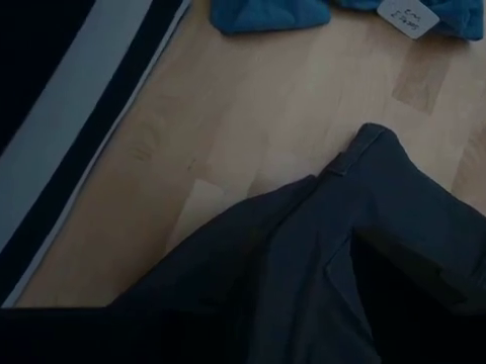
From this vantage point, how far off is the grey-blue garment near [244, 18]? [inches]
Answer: It's about 10.9 inches away.
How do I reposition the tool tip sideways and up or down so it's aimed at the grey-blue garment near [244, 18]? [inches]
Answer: Shift it 1.5 inches to the left and 3.7 inches up.
